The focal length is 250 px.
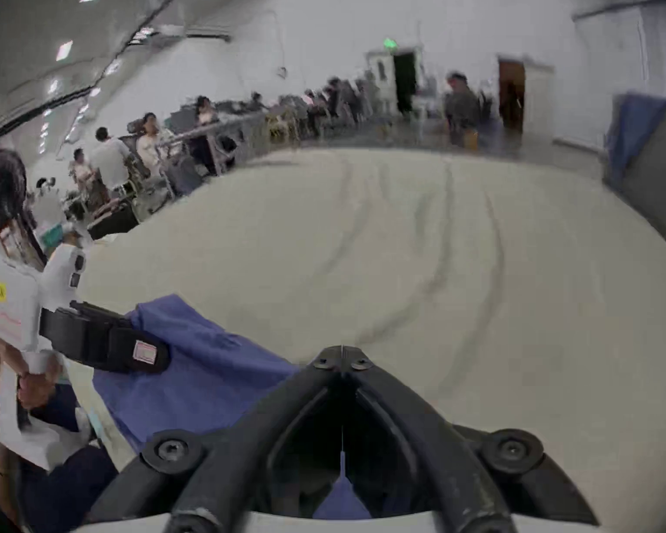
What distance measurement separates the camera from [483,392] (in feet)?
0.756

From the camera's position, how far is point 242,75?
635.0 cm

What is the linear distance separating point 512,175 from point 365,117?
3.259 m

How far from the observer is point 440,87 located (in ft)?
15.794

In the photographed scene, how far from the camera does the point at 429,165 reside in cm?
88.4

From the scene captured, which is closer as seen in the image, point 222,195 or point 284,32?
point 222,195

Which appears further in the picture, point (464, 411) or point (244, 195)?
point (244, 195)

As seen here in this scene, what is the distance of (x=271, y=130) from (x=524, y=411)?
576.4 cm

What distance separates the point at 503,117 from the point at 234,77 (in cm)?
861.4

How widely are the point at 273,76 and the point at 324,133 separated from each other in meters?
4.060

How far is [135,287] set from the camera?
46.1 cm

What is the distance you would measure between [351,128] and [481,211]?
475.5 centimetres

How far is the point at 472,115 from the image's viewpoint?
9.811ft

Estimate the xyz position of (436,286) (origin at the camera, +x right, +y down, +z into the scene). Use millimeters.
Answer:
(167, 35, 377)

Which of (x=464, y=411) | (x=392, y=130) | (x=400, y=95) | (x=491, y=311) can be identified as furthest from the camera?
(x=400, y=95)

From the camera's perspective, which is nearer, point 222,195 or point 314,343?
point 314,343

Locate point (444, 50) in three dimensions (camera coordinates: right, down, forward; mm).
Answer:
(2773, -5335, 4122)

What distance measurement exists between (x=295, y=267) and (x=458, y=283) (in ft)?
0.958

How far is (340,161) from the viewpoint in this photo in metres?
1.019

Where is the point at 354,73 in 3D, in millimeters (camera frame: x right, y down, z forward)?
(570, -5262, 5378)

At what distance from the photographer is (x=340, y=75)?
18.181 ft

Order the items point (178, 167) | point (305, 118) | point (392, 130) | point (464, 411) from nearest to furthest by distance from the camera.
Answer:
point (464, 411) → point (178, 167) → point (392, 130) → point (305, 118)

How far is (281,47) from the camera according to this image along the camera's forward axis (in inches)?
212.29
